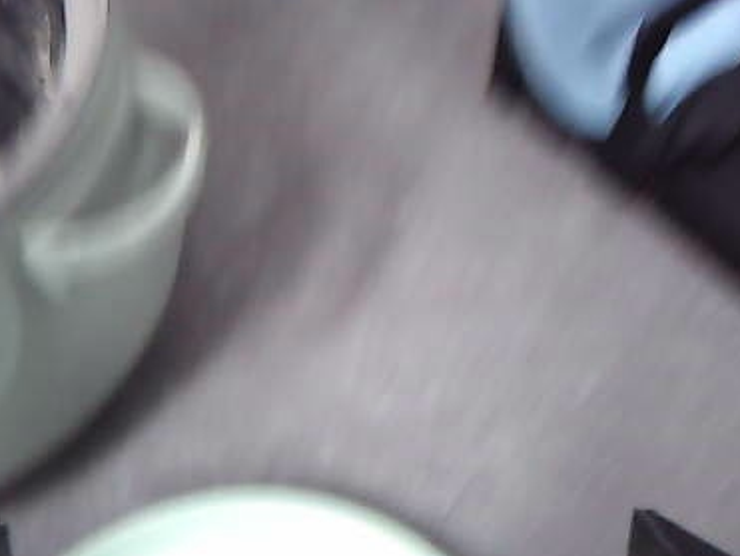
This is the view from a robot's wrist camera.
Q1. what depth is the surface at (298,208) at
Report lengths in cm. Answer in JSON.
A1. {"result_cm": 41.6}

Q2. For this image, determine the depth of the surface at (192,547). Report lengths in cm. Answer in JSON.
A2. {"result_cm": 31.2}

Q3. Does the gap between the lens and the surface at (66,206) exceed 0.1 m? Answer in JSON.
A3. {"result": true}

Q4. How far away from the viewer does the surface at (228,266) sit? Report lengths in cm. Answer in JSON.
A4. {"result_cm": 39.8}

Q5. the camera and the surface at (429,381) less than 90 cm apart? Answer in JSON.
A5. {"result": true}

